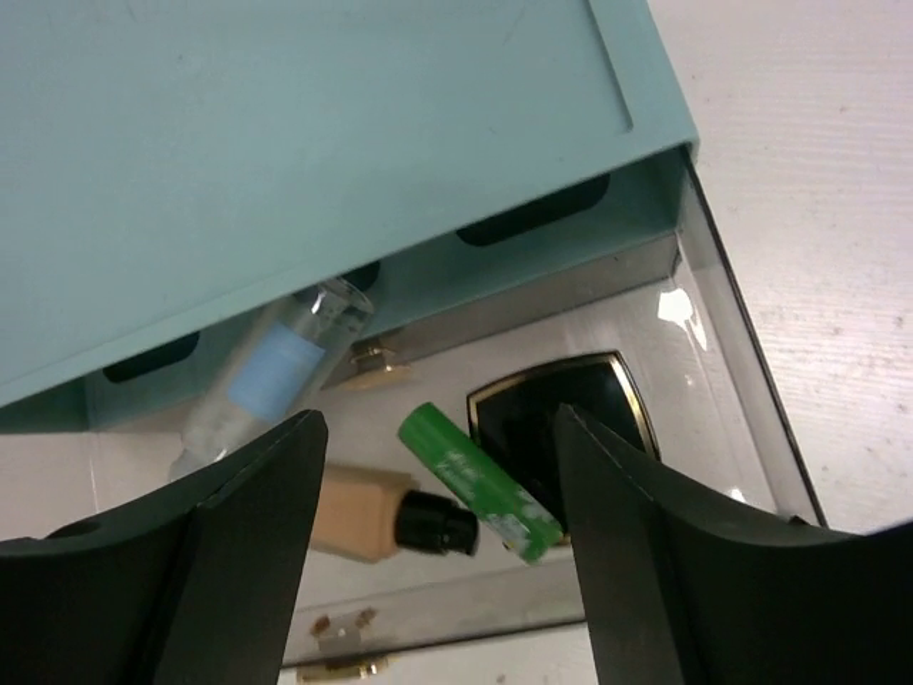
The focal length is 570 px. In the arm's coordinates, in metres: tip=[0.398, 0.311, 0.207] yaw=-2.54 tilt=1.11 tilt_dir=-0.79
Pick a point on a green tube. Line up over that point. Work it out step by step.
Green tube: at (478, 483)
Spot straight below the gripper: (507, 432)
Gap right in the image: about -0.008 m
Gap up in the image: about -0.019 m
Image right, in the arm's axes = (cos(yaw), sin(yaw)) = (cos(-2.54), sin(-2.54)) = (-0.824, -0.566)
Image up, in the arm's axes = (-sin(yaw), cos(yaw)) = (0.566, -0.824)
Move = gap right * image right + gap up * image up = -0.008 * (-0.824, -0.566) + (-0.019) * (0.566, -0.824) = (-0.004, 0.020) m
New position = tip + move = (0.398, 0.311) + (-0.004, 0.020) = (0.394, 0.331) m
Distance to move = sqrt((-0.004)^2 + 0.020^2) = 0.02040 m
Already lined up (within 0.02 m)? 0.02040 >= 0.02, so no
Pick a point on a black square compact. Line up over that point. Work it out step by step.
Black square compact: at (531, 417)
Spot straight below the gripper: (507, 432)
Gap right in the image: about 0.009 m
Gap up in the image: about 0.005 m
Image right, in the arm's axes = (cos(yaw), sin(yaw)) = (cos(-2.54), sin(-2.54)) = (-0.824, -0.566)
Image up, in the arm's axes = (-sin(yaw), cos(yaw)) = (0.566, -0.824)
Move = gap right * image right + gap up * image up = 0.009 * (-0.824, -0.566) + 0.005 * (0.566, -0.824) = (-0.005, -0.009) m
New position = tip + move = (0.398, 0.311) + (-0.005, -0.009) = (0.393, 0.302) m
Distance to move = sqrt((-0.005)^2 + (-0.009)^2) = 0.010 m
Already lined up (within 0.02 m)? 0.010 < 0.02, so yes
